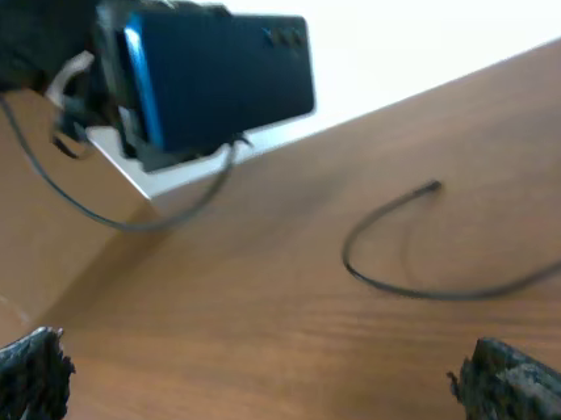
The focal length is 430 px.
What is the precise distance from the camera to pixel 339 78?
2.159 feet

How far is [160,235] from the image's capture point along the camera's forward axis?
83.1 cm

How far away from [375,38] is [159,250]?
502mm

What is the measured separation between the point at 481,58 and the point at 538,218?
1.041 feet

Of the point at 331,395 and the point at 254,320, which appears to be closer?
the point at 331,395

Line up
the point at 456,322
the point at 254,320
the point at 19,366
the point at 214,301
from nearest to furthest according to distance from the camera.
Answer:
the point at 19,366 → the point at 456,322 → the point at 254,320 → the point at 214,301

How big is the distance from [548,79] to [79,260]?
0.958 m

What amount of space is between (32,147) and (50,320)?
402 millimetres

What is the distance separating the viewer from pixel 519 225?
32.4cm

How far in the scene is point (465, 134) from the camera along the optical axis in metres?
0.463

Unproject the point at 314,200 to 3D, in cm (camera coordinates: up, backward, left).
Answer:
(1.3, -55.6, -4.4)

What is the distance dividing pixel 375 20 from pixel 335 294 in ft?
1.280

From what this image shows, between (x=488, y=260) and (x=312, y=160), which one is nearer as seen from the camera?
(x=488, y=260)

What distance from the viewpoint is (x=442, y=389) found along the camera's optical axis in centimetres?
26.4

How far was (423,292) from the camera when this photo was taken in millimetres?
330

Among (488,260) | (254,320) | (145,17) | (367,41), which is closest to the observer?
(145,17)

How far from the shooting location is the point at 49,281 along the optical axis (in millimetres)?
928

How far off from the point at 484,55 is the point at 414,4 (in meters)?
0.111

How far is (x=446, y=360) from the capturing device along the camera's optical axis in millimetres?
277

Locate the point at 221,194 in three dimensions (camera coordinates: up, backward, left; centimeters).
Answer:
(2.9, -80.1, 11.1)

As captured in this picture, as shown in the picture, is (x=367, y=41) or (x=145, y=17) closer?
(x=145, y=17)

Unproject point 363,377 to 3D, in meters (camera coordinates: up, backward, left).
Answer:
(-0.118, -0.304, -0.058)

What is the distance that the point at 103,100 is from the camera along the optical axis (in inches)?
13.45
